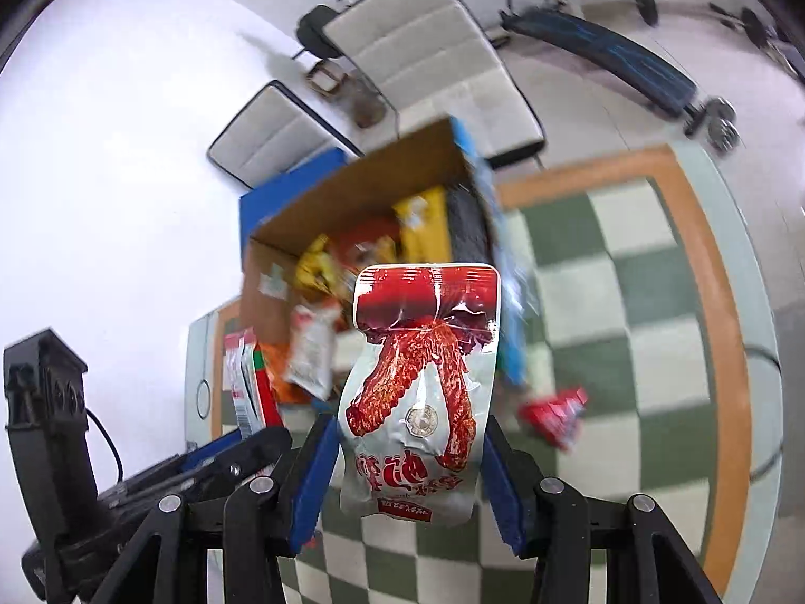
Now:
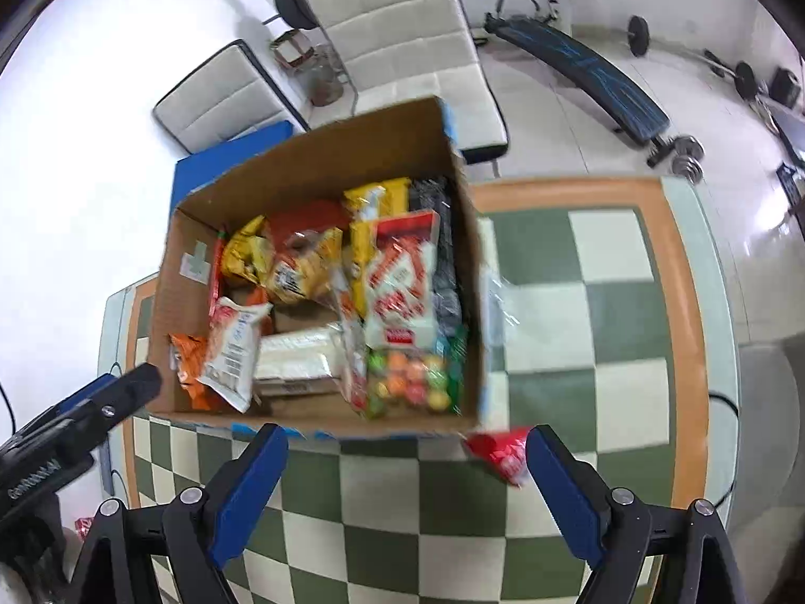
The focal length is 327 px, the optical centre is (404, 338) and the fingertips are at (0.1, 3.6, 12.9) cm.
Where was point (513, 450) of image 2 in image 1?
[560, 415]
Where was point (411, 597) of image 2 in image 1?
[473, 568]
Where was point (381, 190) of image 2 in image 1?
[421, 200]
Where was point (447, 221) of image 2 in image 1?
[477, 220]
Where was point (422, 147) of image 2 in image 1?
[447, 160]
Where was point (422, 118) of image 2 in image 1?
[441, 137]
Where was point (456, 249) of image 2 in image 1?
[488, 243]
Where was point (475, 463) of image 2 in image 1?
[527, 431]
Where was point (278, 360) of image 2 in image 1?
[351, 352]
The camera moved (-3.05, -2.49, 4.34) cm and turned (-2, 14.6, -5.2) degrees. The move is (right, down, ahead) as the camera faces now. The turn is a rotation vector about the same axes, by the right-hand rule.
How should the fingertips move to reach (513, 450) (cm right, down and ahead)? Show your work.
Match in image 1: (560, 415)
Lens distortion: too large to triangulate
Estimated depth: about 23.7 cm
Right of the camera: about 8.7 cm
Down from the camera: about 8.9 cm
From the fingertips = (right, down, depth) - fingertips = (8.7, 8.9, 23.7) - (0.1, 3.6, 12.9) = (8.6, 5.3, 10.8) cm
Between the fingers? no
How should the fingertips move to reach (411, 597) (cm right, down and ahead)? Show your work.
Match in image 1: (473, 568)
Lens distortion: too large to triangulate
Estimated depth: about 26.0 cm
Right of the camera: about 0.7 cm
Down from the camera: about 27.0 cm
From the fingertips = (right, down, depth) - fingertips = (0.7, 27.0, 26.0) - (0.1, 3.6, 12.9) = (0.6, 23.4, 13.1) cm
Between the fingers? no
